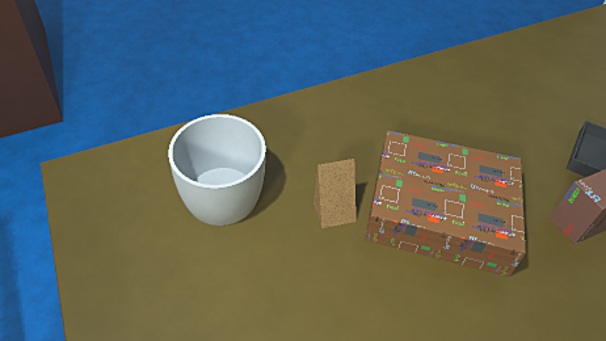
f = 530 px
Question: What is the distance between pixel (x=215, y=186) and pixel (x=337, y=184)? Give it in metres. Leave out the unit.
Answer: 0.16

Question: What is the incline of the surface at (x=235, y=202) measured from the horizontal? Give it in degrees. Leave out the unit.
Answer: 86

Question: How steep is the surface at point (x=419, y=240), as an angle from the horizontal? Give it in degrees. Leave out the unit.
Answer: 90

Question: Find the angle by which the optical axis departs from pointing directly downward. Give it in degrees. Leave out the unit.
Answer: 39

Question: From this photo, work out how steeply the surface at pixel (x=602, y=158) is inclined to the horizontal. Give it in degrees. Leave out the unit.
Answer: 0

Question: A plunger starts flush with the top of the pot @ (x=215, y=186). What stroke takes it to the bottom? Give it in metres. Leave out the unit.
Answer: 0.10

